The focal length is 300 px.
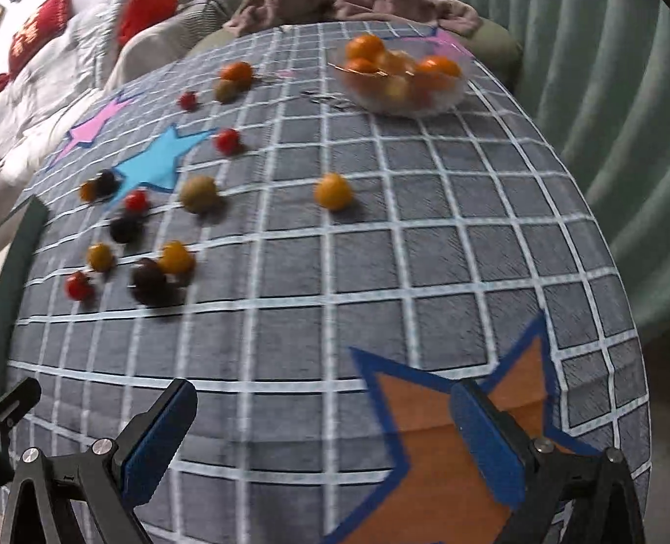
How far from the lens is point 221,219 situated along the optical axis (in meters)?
0.18

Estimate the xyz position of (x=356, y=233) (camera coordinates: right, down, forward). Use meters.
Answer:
(0.012, -0.022, 0.168)

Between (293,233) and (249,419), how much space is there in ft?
0.34

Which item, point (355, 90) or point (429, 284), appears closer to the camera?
point (429, 284)

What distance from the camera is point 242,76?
27.3cm

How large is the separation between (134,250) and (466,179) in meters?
0.24

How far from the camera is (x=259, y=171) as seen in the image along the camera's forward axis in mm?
203

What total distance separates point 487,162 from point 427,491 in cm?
21.1

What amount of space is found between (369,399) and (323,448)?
3.0cm

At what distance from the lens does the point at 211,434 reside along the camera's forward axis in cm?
11.9

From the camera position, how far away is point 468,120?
0.726ft

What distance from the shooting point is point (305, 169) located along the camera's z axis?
0.20 m

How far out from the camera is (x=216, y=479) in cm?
10.7

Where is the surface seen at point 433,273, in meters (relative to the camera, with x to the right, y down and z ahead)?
(0.051, 0.000, 0.151)

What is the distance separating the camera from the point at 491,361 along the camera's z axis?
0.12 m

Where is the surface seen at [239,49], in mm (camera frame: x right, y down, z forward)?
(-156, -386, 392)

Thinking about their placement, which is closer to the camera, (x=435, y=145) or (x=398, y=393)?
(x=398, y=393)

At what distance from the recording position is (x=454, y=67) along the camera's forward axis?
0.612ft

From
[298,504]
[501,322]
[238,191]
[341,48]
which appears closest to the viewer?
[298,504]

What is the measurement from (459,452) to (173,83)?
55.2 cm

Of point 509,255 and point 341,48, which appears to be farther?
point 341,48

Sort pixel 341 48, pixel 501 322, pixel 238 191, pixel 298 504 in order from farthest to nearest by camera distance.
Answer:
pixel 341 48, pixel 238 191, pixel 501 322, pixel 298 504

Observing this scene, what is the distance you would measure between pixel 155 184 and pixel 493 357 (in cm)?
27.3
